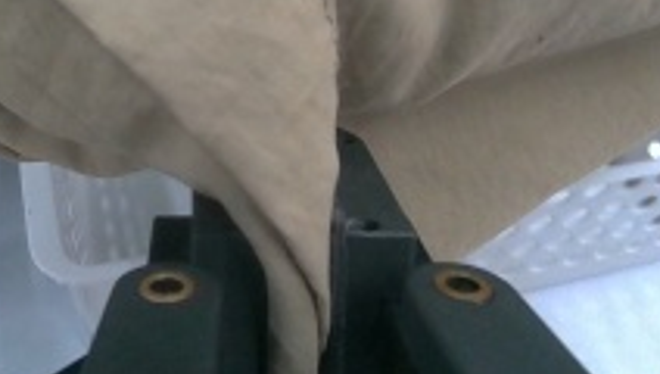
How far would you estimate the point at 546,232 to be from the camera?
0.873 feet

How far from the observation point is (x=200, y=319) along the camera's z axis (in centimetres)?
6.6

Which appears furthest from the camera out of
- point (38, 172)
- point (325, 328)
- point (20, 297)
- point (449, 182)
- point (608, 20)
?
point (20, 297)

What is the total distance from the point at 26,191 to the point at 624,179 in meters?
0.20

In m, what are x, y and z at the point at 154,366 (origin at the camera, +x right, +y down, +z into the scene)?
(-0.016, 0.016, 0.059)

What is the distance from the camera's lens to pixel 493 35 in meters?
0.12

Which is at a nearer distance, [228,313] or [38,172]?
[228,313]

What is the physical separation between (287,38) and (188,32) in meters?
0.01

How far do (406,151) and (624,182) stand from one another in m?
0.14

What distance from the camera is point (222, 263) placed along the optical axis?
82 millimetres

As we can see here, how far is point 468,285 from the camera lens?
0.255 ft

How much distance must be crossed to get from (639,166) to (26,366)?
23.0cm

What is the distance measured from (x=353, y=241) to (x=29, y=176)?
16.2cm

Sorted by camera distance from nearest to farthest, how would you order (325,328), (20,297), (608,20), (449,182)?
(325,328) → (608,20) → (449,182) → (20,297)

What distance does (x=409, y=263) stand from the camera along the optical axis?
83 mm

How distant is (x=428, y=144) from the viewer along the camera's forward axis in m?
0.15

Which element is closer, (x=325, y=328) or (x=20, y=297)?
(x=325, y=328)

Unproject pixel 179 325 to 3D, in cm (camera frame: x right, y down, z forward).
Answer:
(-1.5, 1.3, 6.5)

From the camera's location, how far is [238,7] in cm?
7.4

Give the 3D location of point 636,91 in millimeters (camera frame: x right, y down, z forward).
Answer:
(70, -23, 171)

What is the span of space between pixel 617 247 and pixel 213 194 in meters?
0.25

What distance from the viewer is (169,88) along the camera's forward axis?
0.235ft
